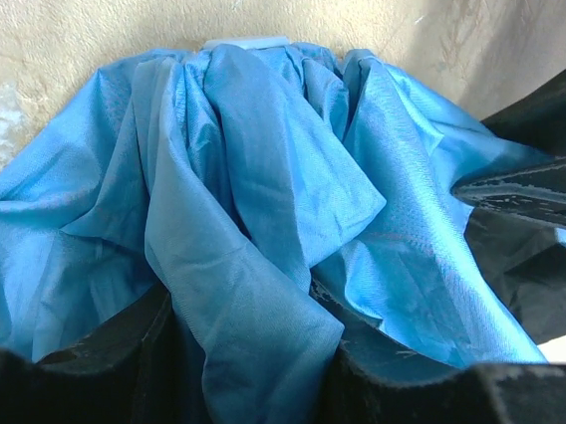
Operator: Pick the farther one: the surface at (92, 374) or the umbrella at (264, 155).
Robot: umbrella at (264, 155)
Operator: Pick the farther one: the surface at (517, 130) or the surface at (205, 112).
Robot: surface at (517, 130)
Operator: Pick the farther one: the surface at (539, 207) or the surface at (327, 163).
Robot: surface at (539, 207)
